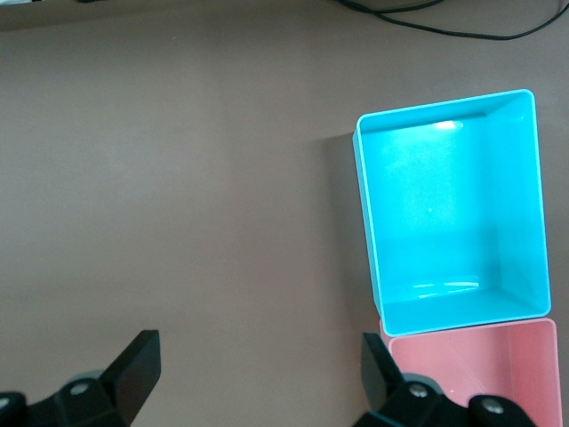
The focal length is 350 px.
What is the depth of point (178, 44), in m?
0.56
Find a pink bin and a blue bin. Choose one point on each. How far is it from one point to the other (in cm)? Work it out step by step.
Pink bin: at (502, 359), depth ≈ 59.2 cm
Blue bin: at (449, 177), depth ≈ 56.7 cm
Difference in the image plane ≈ 33.1 cm
Depth difference = 59.2 - 56.7 = 2.5 cm
Straight-line distance = sqrt(difference in the image plane^2 + depth difference^2) = sqrt(33.1^2 + 2.5^2) = 33.2 cm
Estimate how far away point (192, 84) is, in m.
0.57
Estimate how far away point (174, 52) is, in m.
0.56
